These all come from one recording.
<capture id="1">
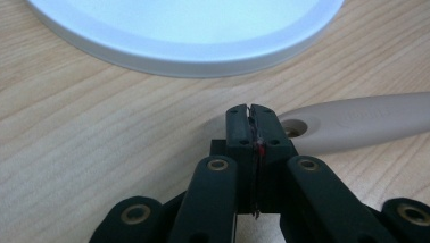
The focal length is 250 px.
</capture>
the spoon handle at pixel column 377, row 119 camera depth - 0.106 m
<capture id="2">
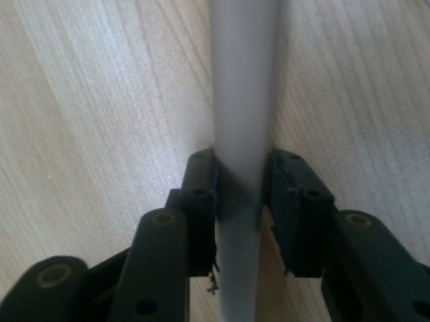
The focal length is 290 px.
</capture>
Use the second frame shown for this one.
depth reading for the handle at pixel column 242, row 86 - 0.078 m
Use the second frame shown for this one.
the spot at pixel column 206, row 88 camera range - 0.107 m
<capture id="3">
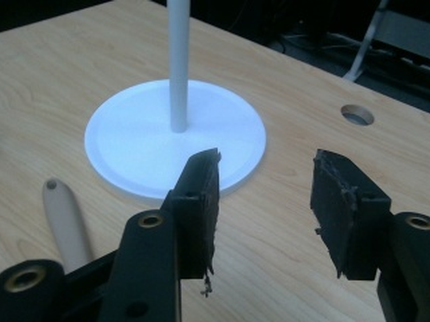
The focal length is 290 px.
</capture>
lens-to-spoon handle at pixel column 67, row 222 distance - 0.258 m
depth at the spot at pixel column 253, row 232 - 0.276 m
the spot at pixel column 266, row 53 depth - 0.523 m
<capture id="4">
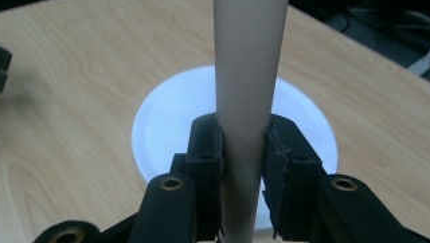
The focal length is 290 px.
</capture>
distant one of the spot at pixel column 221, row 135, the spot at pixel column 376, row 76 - the spot at pixel column 376, row 76
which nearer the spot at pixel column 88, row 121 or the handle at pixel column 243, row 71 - the handle at pixel column 243, row 71
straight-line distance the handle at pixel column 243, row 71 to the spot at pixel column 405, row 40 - 1.915 m
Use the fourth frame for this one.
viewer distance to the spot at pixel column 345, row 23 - 1.713 m
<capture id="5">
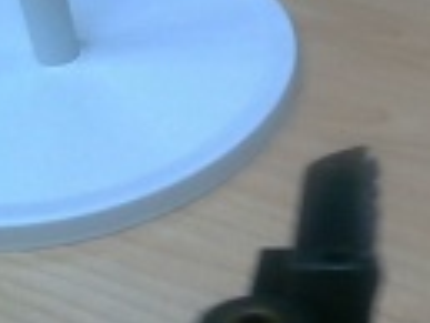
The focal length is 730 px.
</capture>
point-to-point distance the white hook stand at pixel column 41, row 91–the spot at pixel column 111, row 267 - 0.098 m
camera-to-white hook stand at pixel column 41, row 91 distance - 0.321 m
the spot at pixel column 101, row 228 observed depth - 0.267 m
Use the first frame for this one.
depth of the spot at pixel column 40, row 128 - 0.107 m
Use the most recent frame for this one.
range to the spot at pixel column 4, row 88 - 0.325 m
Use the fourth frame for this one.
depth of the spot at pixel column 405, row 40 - 1.623 m
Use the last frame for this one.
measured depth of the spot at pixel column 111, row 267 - 0.258 m
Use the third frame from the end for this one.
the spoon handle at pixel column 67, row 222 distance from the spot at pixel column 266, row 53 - 0.424 m
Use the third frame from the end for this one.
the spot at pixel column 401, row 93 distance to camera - 1.550 m
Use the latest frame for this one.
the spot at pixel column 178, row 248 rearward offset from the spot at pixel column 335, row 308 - 0.186 m
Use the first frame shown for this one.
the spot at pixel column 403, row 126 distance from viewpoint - 0.107 m
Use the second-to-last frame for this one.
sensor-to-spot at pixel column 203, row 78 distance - 0.351 m
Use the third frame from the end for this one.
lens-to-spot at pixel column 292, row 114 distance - 0.403 m
